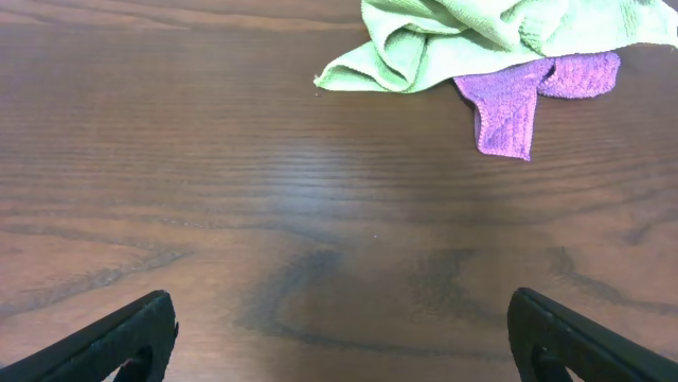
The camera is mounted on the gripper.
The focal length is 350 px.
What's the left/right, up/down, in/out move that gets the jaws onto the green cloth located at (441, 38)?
From the current fingertip position, the green cloth located at (441, 38) is reached by moving 3.0 in to the right, 2.7 in up and 7.9 in forward.

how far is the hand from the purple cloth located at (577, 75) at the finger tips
The gap from the gripper tips to the purple cloth located at (577, 75) is around 10.2 in.

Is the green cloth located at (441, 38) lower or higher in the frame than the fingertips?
The green cloth located at (441, 38) is higher in the frame.

